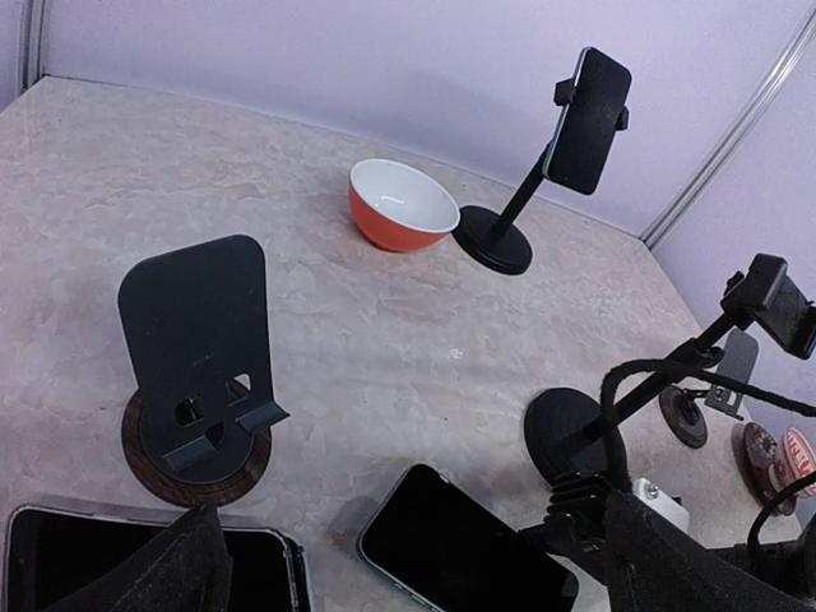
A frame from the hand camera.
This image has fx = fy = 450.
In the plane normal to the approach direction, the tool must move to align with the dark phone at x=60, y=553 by 7 in left and 3 in down.
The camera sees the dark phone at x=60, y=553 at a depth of 6 in.
